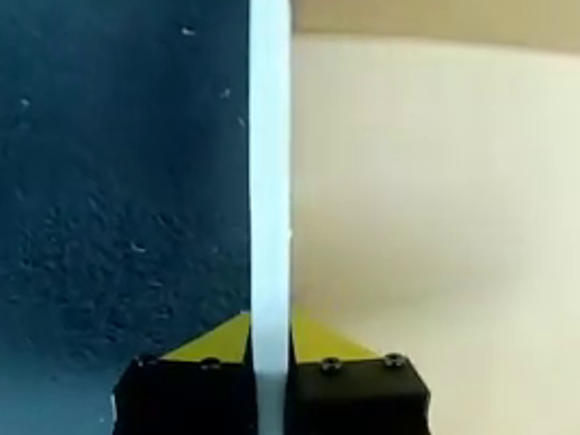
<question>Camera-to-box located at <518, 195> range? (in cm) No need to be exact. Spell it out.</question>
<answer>ten centimetres</answer>
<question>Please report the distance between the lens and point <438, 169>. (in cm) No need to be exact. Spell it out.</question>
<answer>ten centimetres</answer>
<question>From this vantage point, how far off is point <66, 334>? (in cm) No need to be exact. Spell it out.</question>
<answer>eleven centimetres</answer>
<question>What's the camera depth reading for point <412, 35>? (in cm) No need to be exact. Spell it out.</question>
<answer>nine centimetres</answer>
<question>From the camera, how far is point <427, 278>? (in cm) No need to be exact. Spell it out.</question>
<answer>eleven centimetres</answer>
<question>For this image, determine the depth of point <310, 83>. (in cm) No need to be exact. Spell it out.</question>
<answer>ten centimetres</answer>
